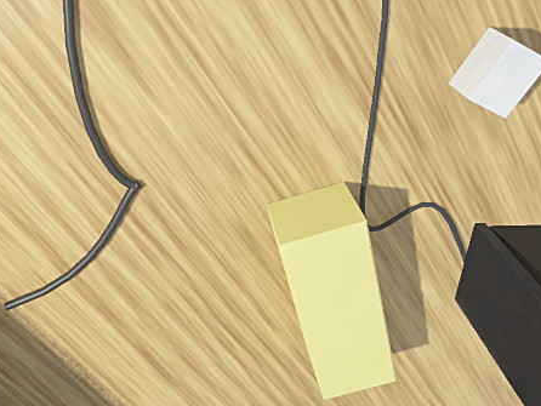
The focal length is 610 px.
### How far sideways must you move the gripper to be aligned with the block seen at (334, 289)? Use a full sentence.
Compared with the fingertips, the block seen at (334, 289) sits off to the side by 10.9 cm right.

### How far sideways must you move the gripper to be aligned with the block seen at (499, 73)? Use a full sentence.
Compared with the fingertips, the block seen at (499, 73) sits off to the side by 19.8 cm right.

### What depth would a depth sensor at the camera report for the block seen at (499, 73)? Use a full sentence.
From the look of it, the block seen at (499, 73) is 36.4 cm from the camera.

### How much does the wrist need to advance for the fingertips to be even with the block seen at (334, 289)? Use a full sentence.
Along the tool axis, the block seen at (334, 289) sits beyond the tool tip by 24.8 cm.

